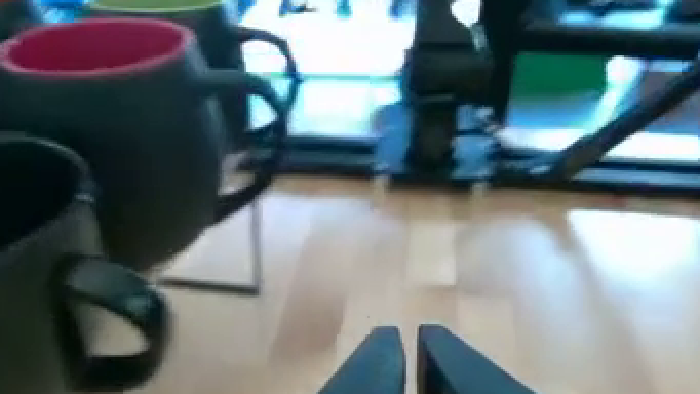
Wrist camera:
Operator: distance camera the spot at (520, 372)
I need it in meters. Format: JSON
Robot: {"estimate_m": 0.485}
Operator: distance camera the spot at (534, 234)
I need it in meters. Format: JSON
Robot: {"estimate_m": 0.656}
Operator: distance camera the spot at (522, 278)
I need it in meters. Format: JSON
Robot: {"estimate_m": 0.591}
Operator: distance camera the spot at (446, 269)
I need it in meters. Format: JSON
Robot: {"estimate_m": 0.602}
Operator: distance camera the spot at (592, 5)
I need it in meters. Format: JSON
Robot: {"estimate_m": 1.217}
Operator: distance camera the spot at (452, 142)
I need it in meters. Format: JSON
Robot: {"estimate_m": 0.746}
